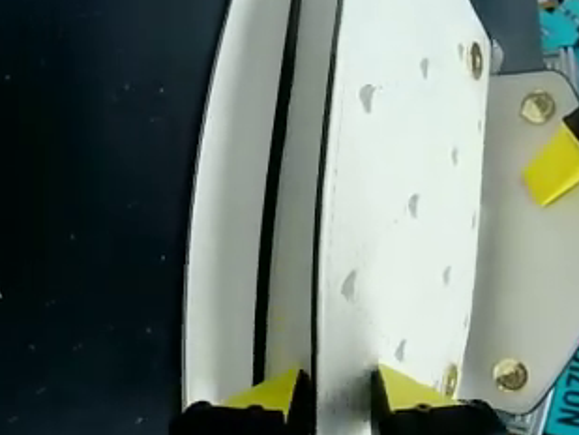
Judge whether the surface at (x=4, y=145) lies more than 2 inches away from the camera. Yes
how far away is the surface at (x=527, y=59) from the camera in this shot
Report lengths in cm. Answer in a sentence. The z-distance from the camera to the surface at (x=527, y=59) is 39.0 centimeters.
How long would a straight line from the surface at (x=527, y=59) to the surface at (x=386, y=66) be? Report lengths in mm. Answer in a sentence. As the crow flies, the surface at (x=527, y=59) to the surface at (x=386, y=66) is 408 millimeters.
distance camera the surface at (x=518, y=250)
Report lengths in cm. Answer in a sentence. The range from the camera to the surface at (x=518, y=250) is 17.3 centimeters.
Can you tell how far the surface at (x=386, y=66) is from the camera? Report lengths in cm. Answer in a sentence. The surface at (x=386, y=66) lies at roughly 10.8 centimeters from the camera.
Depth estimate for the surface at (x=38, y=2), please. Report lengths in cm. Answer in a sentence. The surface at (x=38, y=2) is at a depth of 8.7 centimeters.
